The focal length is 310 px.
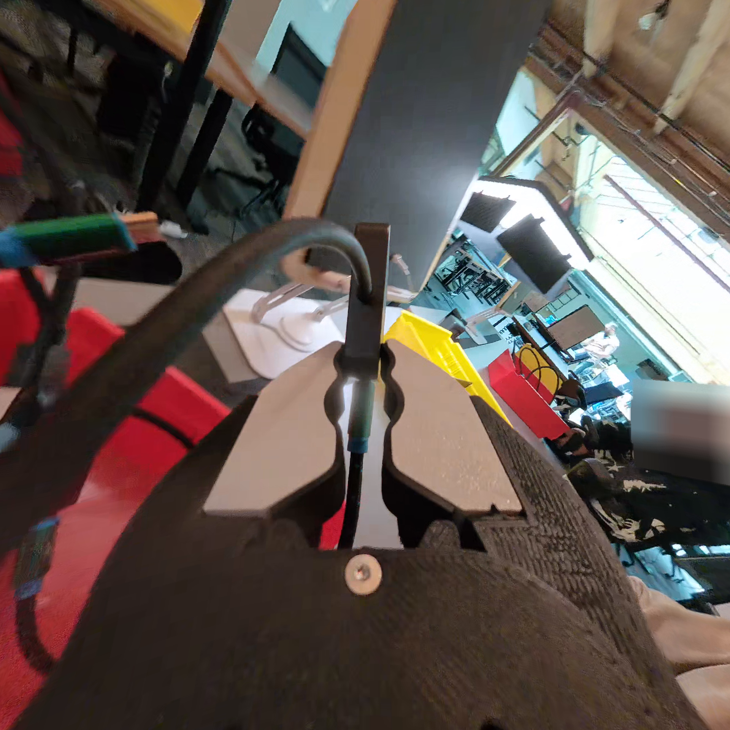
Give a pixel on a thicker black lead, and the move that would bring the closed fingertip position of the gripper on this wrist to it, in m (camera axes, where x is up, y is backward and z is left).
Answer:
(237, 268), offset (0.009, 0.087, 0.023)

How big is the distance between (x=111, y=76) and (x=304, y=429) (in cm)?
223.4

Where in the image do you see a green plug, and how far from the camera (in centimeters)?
(357, 418), 12.3 centimeters

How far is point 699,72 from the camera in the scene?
3050 mm

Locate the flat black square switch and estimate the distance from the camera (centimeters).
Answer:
(367, 292), 11.3 centimeters

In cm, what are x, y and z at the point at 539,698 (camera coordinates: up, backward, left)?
(-4.2, -3.8, -2.2)

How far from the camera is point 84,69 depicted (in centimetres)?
182.6

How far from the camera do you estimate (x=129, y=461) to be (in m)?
0.251

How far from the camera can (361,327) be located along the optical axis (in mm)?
117

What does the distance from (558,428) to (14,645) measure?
49.03 inches

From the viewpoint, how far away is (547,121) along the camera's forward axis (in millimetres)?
4551

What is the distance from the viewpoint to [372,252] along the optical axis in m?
0.119

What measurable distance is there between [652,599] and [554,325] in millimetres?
2386

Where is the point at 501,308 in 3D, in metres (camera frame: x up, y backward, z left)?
(0.226, -1.233, -0.550)

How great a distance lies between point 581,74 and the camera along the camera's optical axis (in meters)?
4.175

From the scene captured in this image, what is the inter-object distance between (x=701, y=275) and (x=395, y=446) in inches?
286.56

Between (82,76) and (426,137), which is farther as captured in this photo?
(82,76)

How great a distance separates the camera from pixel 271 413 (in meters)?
0.087

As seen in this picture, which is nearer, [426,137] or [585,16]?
[426,137]

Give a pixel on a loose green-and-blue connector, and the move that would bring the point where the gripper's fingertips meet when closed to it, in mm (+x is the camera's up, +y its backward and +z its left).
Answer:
(75, 237), offset (33, 44, 94)

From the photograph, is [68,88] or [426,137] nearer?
[426,137]
